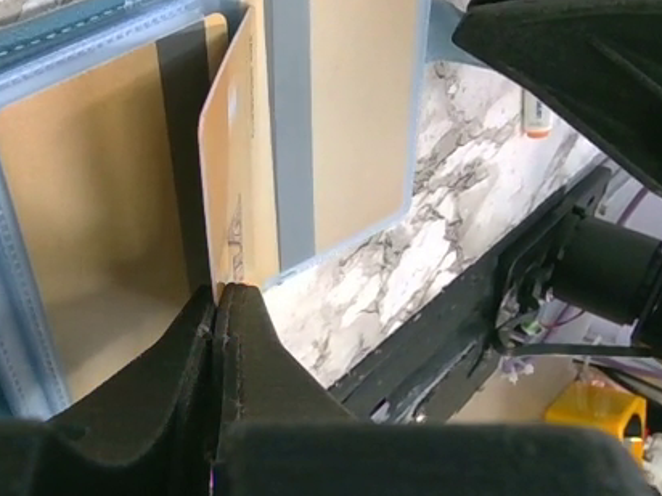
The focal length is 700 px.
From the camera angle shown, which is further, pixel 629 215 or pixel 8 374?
pixel 629 215

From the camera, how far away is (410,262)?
30.4 centimetres

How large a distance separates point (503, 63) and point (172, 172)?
11.5 cm

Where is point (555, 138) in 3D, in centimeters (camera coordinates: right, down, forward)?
(13.0, -6.4, 42.0)

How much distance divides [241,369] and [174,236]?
59 mm

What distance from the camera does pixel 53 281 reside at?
4.84 inches

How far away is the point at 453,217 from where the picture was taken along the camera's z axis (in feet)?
1.07

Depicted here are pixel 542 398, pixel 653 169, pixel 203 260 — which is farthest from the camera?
pixel 542 398

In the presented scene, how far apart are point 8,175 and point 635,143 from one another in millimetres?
172

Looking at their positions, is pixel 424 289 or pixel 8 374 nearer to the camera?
pixel 8 374

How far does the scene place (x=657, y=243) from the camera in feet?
1.51

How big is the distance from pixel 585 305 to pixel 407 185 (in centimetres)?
30.0

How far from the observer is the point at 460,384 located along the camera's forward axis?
17.41 inches

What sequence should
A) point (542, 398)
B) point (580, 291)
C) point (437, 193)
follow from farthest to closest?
point (542, 398)
point (580, 291)
point (437, 193)

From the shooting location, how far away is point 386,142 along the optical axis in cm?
20.6

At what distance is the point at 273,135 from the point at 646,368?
2.393ft

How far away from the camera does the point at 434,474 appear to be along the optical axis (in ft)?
0.11

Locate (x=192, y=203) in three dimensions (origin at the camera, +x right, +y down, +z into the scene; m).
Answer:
(-0.030, -0.010, 0.146)

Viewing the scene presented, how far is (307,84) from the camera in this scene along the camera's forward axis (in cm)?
16.9

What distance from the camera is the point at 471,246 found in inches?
14.35

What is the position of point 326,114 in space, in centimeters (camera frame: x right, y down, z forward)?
(-0.1, -3.5, 18.0)

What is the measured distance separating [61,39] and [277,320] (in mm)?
131

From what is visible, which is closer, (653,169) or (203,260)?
(203,260)
